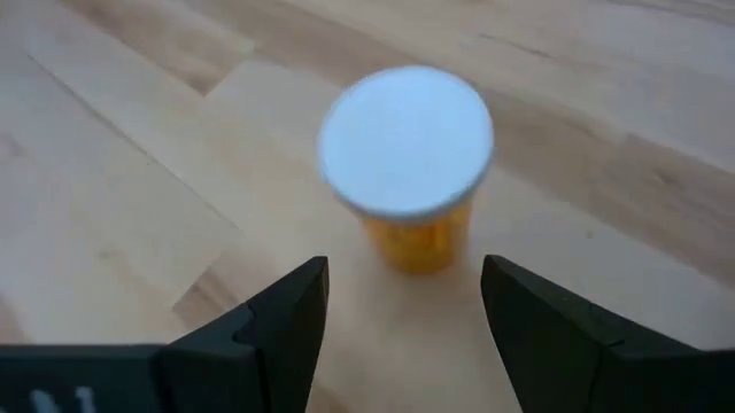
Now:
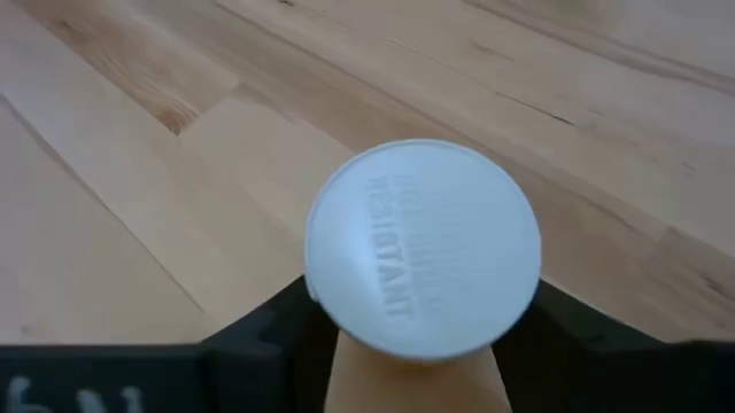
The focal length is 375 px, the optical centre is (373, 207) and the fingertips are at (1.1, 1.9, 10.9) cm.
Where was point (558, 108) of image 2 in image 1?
[537, 43]
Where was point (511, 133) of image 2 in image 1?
[493, 68]
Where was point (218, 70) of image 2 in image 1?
[237, 40]
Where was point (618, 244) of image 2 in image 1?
[583, 150]
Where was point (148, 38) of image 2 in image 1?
[173, 18]
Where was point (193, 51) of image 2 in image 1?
[211, 24]
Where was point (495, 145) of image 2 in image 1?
[478, 78]
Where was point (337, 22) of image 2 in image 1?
out of view
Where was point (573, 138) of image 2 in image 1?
[550, 68]
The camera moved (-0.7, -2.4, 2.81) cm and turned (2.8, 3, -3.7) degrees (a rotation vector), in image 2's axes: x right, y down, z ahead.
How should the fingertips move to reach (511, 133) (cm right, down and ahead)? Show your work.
Match in image 1: (493, 68)
Lens distortion: small
Without the rotation = (493, 68) rotated by (-2.8, -3, 3.7) degrees = (478, 98)
Parallax in y = 98 - 133 = -35 px
Pixels from centre = 98 - 207 = -109 px
Depth = (focal length × move down - pixels from centre × move ahead) / parallax = (375 × (-2.4) - (-109) × 2.81) / (-35) = (-900 - (-306.29)) / (-35) = -593.71 / (-35) = 17.0 cm
Right of the camera = (x - centre x) × depth / focal length = (511 - 373) × 17.0 / 375 = 6.3 cm
Down from the camera = (y - centre y) × depth / focal length = (133 - 207) × 17.0 / 375 = -3.4 cm
From the fingertips = (right, down, depth) - fingertips = (6.3, -3.4, 17.0) - (1.1, 1.9, 10.9) = (5.2, -5.3, 6.1) cm
Between the fingers? no
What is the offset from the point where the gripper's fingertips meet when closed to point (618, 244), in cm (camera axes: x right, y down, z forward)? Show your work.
Match in image 1: (583, 150)
Lens distortion: small
Without the rotation = (583, 150) rotated by (-2.8, -3, 3.7) degrees = (559, 182)
Parallax in y = 182 - 244 = -62 px
Pixels from centre = 182 - 207 = -25 px
Depth = (focal length × move down - pixels from centre × move ahead) / parallax = (375 × (-2.4) - (-25) × 2.81) / (-62) = (-900 - (-70.25)) / (-62) = -829.75 / (-62) = 13.4 cm
Right of the camera = (x - centre x) × depth / focal length = (618 - 373) × 13.4 / 375 = 8.8 cm
Down from the camera = (y - centre y) × depth / focal length = (244 - 207) × 13.4 / 375 = 1.3 cm
From the fingertips = (right, down, depth) - fingertips = (8.8, 1.3, 13.4) - (1.1, 1.9, 10.9) = (7.7, -0.6, 2.5) cm
Between the fingers? no
